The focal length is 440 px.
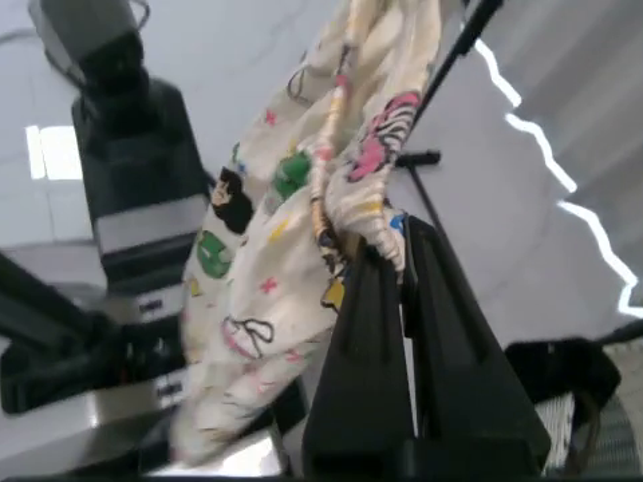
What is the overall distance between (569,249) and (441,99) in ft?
2.30

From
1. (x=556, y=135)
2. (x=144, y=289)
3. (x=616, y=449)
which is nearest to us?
(x=144, y=289)

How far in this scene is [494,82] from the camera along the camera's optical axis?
1.70m

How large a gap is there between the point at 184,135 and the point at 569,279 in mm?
1264

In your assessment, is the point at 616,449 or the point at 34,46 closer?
the point at 616,449

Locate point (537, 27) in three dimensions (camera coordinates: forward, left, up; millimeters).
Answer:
(1523, -797, 790)

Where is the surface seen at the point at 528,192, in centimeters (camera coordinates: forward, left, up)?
(146.9, -73.1, 17.3)

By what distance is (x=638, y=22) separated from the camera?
3.987 ft

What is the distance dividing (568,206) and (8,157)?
5.440 ft

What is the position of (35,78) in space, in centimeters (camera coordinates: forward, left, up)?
(115.5, 72.0, 41.2)

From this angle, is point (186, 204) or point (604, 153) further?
point (604, 153)

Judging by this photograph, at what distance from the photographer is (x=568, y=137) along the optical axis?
58.96 inches

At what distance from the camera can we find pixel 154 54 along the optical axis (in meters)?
1.30

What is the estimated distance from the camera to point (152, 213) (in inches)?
22.54

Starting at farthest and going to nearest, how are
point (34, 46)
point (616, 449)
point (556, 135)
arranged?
point (556, 135)
point (34, 46)
point (616, 449)

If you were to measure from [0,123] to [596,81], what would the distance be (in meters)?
1.72

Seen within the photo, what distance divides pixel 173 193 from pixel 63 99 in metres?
0.78

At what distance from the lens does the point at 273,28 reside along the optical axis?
1489 mm

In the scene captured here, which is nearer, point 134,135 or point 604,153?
point 134,135

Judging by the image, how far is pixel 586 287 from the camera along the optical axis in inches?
52.83

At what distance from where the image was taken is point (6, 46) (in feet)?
3.86

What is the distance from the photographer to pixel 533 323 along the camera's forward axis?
1228mm

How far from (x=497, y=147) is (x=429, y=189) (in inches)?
15.31
